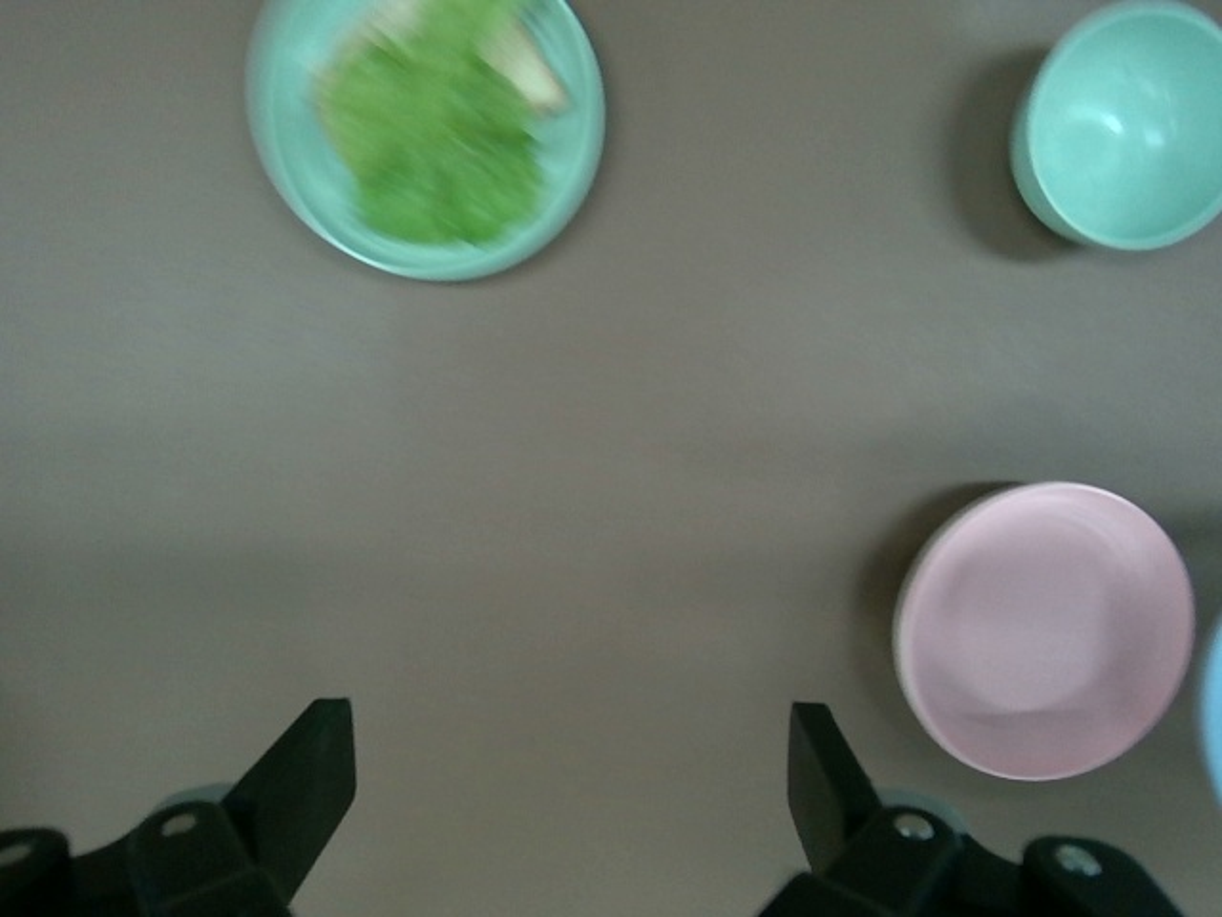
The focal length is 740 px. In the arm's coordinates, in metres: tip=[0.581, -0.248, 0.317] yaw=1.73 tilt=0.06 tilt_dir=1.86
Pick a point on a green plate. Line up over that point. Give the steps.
Green plate: at (426, 132)
Where the gripper would land: (574, 522)
Error right in the picture: about -0.080 m
Error up in the picture: about 0.236 m
Picture right, in the arm's axes = (cos(yaw), sin(yaw)) = (cos(1.73), sin(1.73)) = (-0.159, 0.987)
Picture up, in the arm's axes = (-sin(yaw), cos(yaw)) = (-0.987, -0.159)
Move = error right * picture right + error up * picture up = -0.080 * (-0.159, 0.987) + 0.236 * (-0.987, -0.159) = (-0.220, -0.116) m
New position = tip + move = (0.581, -0.248) + (-0.220, -0.116) = (0.361, -0.364) m
Length of the move = sqrt((-0.220)^2 + (-0.116)^2) = 0.249 m
Lined up already (within 0.02 m)? 0.249 >= 0.02, so no
